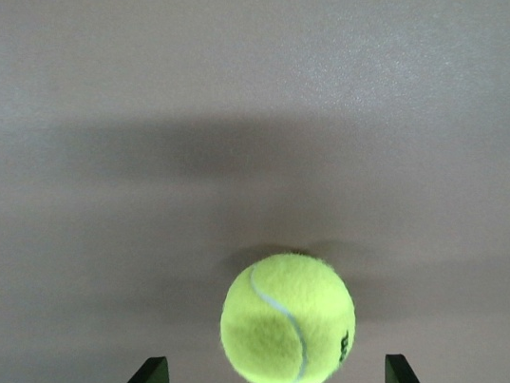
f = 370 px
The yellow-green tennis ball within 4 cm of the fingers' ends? yes
